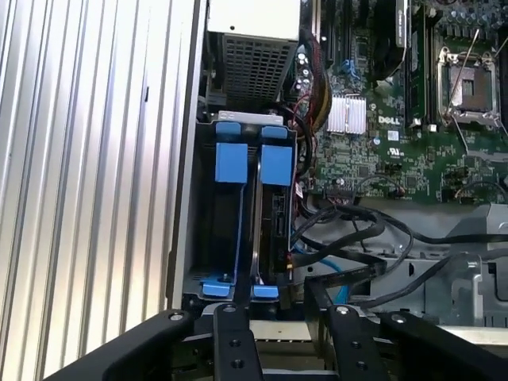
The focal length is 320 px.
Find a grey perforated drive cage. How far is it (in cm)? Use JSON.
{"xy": [258, 41], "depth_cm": 21.2}
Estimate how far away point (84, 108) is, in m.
0.356
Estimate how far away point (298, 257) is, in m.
0.205
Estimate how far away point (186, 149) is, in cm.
19.2
